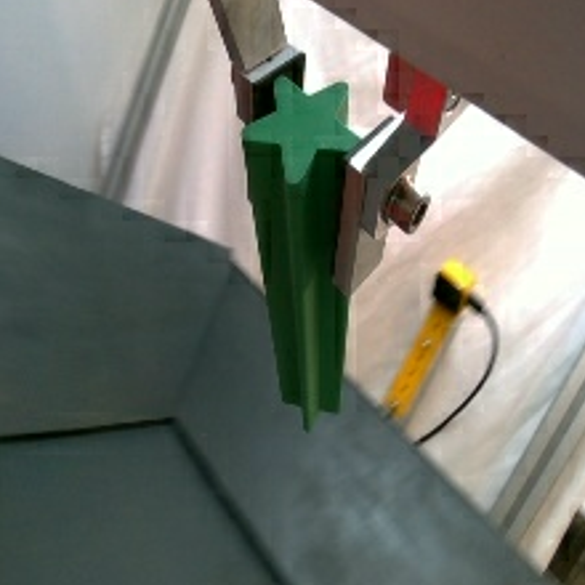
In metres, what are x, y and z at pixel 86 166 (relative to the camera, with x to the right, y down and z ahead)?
(-0.503, -0.231, 1.007)

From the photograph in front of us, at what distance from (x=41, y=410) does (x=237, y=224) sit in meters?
0.48

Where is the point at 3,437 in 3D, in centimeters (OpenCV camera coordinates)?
(-26.9, 10.1, 37.6)

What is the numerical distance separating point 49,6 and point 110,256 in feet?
1.98

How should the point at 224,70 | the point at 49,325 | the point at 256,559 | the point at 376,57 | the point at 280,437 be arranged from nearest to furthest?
the point at 49,325
the point at 256,559
the point at 280,437
the point at 376,57
the point at 224,70

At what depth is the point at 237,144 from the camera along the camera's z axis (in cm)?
85.0

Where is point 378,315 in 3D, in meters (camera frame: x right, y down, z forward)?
(0.136, 0.027, 0.661)

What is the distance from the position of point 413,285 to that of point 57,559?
1.698ft

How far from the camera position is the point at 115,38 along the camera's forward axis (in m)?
0.96

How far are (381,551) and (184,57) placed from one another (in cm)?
85.7

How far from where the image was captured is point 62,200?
1.492ft

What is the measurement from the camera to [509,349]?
0.57 metres

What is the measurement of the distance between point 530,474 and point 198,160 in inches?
29.06

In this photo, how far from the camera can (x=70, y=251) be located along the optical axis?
1.492 feet

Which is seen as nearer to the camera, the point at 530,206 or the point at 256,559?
the point at 256,559

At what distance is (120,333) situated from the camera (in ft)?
1.63

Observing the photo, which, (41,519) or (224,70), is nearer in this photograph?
(41,519)

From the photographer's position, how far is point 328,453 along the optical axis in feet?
1.70

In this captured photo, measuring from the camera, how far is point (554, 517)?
509mm

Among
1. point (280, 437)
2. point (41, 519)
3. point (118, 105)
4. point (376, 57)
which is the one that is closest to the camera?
point (41, 519)

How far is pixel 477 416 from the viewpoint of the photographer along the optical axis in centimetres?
58.3

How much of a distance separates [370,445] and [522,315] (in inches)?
9.82

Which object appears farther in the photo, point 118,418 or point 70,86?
point 70,86
